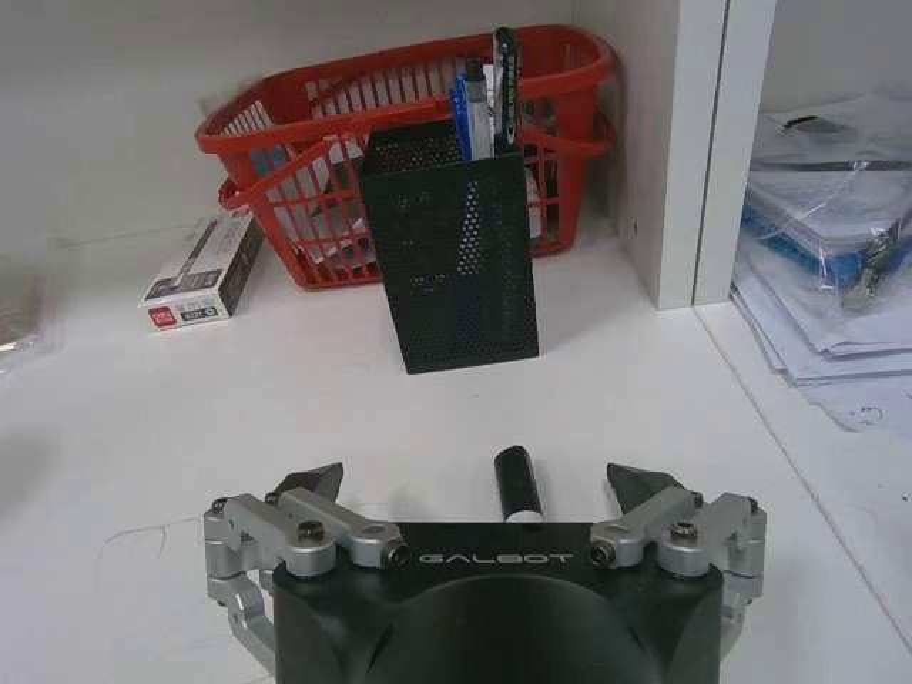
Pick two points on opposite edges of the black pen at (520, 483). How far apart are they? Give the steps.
Physical size ≈ 1.5 cm
Edges: (497, 487), (535, 481)
Apparent size = √((535 − 497)² + (487 − 481)²) = 38 px
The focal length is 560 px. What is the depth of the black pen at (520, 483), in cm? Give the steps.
Depth = focal length × physical size / apparent size = 560 × 1.5 / 38 = 22.1 cm
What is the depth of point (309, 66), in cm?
44.7
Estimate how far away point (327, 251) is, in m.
0.363
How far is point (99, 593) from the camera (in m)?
0.225
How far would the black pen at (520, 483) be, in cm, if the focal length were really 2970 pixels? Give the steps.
Depth = focal length × physical size / apparent size = 2970 × 1.5 / 38 = 117.2 cm
